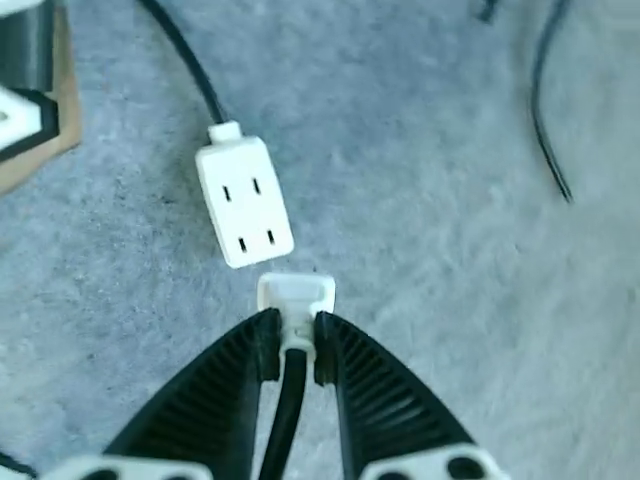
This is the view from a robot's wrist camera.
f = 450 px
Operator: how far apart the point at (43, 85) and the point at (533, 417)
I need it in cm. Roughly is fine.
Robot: 29 cm
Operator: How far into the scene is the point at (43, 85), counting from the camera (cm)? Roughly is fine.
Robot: 17 cm
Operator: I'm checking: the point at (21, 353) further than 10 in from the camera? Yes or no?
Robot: no
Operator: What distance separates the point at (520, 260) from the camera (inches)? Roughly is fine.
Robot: 9 in
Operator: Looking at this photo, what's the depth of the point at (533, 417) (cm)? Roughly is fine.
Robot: 26 cm
